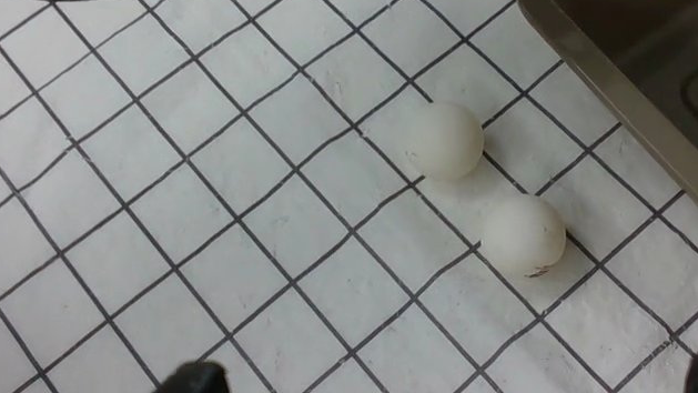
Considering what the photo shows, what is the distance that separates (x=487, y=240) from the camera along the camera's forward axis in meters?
0.47

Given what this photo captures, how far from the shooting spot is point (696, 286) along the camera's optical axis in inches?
18.46

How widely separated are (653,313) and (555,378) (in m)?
0.06

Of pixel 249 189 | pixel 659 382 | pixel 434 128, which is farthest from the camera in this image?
pixel 249 189

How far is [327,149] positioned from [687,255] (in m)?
0.19

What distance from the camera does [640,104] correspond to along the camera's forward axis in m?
0.41

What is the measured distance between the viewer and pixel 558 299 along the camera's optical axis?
478 mm

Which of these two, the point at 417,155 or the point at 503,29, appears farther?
the point at 503,29

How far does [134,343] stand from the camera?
1.667ft

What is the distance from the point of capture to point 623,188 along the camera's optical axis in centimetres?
49.7

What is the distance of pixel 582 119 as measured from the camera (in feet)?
1.70

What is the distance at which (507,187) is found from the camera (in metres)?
0.51

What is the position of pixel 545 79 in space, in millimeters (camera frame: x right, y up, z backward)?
(105, 63, -531)

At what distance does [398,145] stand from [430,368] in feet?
0.40

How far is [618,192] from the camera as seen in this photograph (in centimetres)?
49.6

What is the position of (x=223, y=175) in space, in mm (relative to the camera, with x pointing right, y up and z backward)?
(-66, 11, -540)

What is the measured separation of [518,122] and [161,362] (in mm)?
217

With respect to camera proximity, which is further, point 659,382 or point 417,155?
point 417,155

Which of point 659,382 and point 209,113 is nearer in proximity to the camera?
point 659,382

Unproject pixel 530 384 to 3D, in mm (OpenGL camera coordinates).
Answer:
(84, -87, -463)

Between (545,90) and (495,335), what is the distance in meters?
0.14

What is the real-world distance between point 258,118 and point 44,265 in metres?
0.13

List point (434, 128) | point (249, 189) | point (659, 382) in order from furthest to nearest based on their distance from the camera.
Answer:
1. point (249, 189)
2. point (434, 128)
3. point (659, 382)
